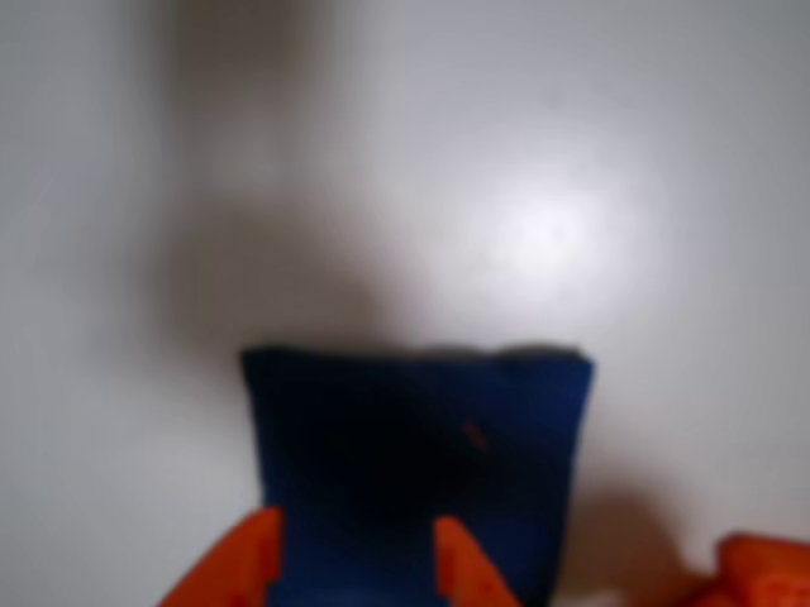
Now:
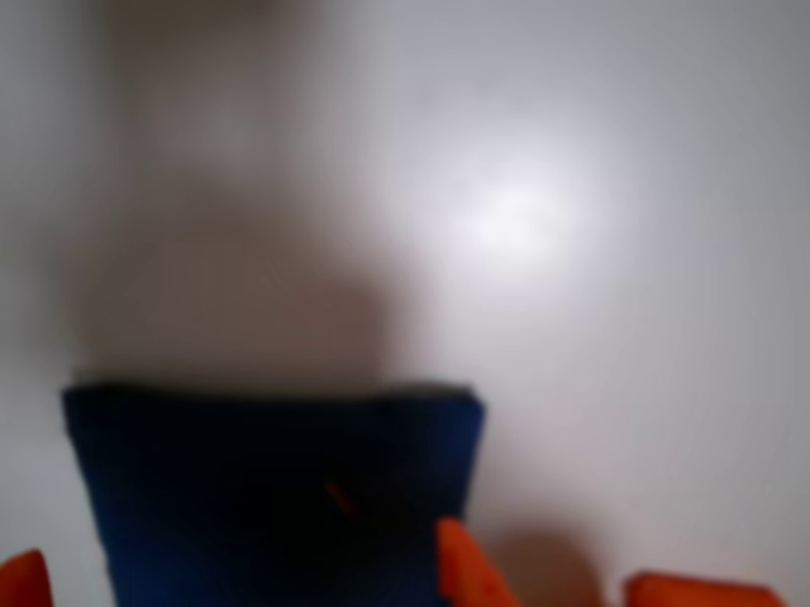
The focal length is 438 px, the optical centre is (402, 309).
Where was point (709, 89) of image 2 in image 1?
[767, 103]
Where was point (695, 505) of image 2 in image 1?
[773, 468]
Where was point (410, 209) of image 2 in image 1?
[528, 205]
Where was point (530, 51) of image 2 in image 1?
[628, 80]
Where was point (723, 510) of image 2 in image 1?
[798, 473]
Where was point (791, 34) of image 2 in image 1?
out of view
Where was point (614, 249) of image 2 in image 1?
[696, 233]
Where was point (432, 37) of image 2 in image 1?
[551, 74]
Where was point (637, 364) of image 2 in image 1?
[718, 334]
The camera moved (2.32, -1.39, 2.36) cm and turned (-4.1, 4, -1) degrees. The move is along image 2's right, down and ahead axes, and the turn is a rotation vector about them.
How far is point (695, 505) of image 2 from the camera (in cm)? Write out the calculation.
Same point in image 1: (773, 468)
Lens distortion: small
Corrected for the turn = (773, 468) rotated by (4.1, -4, 1) degrees = (714, 432)
Shift in y = 432 - 505 = -73 px
Pixels from centre = 432 - 309 = 123 px
Depth = (focal length * move down - pixels from centre * move ahead) / shift = (438 * (-1.39) - 123 * 2.36) / (-73) = (-608.82 - 290.28) / (-73) = -899.1 / (-73) = 12.3 cm
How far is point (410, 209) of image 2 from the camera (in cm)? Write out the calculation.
Same point in image 1: (528, 205)
Lens distortion: small
Corrected for the turn = (528, 205) rotated by (4.1, -4, 1) degrees = (500, 175)
Shift in x = 500 - 410 = 90 px
Pixels from centre = 500 - 402 = 98 px
Depth = (focal length * move right - pixels from centre * move ahead) / shift = (438 * 2.32 - 98 * 2.36) / 90 = (1016.16 - 231.28) / 90 = 784.88 / 90 = 8.7 cm
